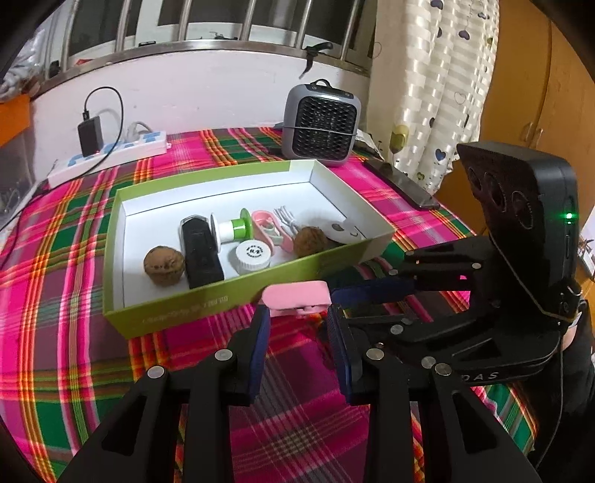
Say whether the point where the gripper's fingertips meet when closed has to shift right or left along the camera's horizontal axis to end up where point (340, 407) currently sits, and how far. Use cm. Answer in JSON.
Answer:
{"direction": "right", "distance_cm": 2.7}

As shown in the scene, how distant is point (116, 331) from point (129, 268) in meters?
0.058

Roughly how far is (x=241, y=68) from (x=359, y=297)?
20.33 inches

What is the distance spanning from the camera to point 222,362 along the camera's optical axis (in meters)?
0.072

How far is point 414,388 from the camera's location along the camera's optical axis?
0.061m

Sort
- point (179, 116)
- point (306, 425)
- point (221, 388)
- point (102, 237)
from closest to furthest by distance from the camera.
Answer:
point (221, 388) < point (306, 425) < point (102, 237) < point (179, 116)

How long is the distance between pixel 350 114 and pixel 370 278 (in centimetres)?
25.7

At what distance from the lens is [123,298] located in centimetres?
13.4

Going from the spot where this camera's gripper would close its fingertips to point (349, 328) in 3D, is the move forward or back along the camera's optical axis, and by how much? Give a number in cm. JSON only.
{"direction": "back", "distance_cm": 3.7}

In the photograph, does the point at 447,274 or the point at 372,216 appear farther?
the point at 372,216

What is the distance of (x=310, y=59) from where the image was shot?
41.0cm

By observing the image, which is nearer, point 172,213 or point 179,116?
point 172,213

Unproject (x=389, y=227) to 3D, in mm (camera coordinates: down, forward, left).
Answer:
(-24, 207, -89)

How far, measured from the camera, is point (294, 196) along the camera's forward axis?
27.1 cm

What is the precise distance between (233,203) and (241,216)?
0.064m

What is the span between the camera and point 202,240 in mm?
166

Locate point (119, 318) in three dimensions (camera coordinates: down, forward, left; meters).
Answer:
(0.039, 0.100, 0.104)

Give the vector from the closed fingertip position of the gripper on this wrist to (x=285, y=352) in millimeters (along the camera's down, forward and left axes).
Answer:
(31, 9, 7)

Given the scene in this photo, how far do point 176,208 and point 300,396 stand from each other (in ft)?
0.696

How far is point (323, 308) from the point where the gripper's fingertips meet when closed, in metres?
0.030

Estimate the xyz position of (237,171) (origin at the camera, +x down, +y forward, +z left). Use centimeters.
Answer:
(-9.0, 23.7, 6.7)

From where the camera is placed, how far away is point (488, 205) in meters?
0.101

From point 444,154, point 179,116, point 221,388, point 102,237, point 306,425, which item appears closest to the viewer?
point 221,388

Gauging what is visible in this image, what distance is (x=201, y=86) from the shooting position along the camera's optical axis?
361mm

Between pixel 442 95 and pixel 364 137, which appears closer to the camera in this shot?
pixel 364 137

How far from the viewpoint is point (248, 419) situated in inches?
4.10

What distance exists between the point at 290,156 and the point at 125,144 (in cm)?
30.2
